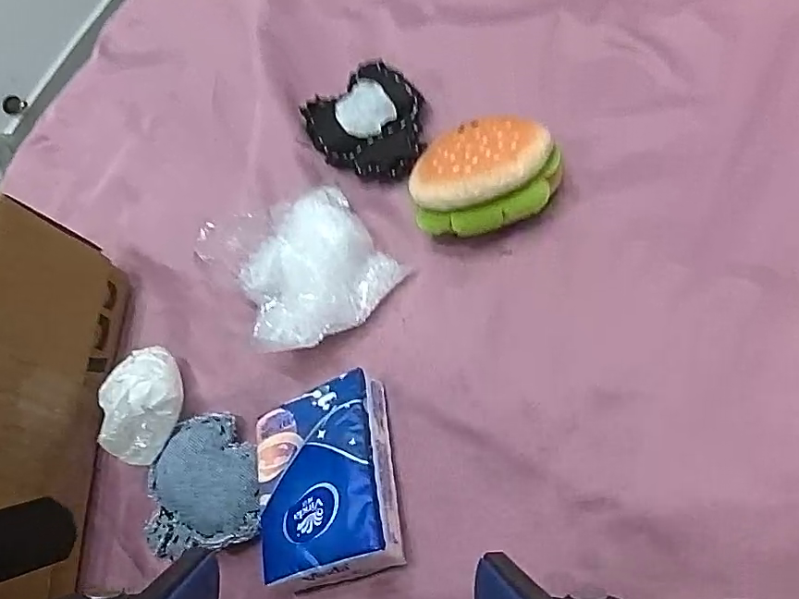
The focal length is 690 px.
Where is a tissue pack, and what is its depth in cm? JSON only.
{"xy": [327, 495], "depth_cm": 23.6}
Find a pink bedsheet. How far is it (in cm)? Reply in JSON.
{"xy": [769, 360], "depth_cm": 20.0}
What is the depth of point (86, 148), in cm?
42.8
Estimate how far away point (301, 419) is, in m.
0.257
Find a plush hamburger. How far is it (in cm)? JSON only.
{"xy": [492, 173], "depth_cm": 24.1}
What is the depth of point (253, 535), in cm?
27.1
